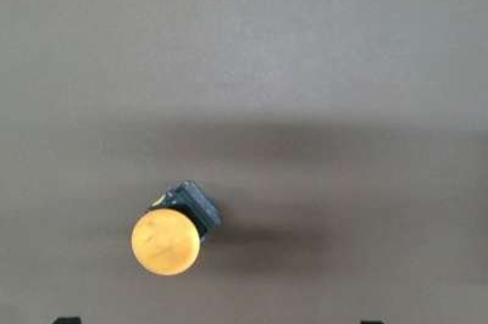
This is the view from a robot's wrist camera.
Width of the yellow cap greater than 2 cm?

Yes.

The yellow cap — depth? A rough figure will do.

The yellow cap sits 27 cm from the camera.

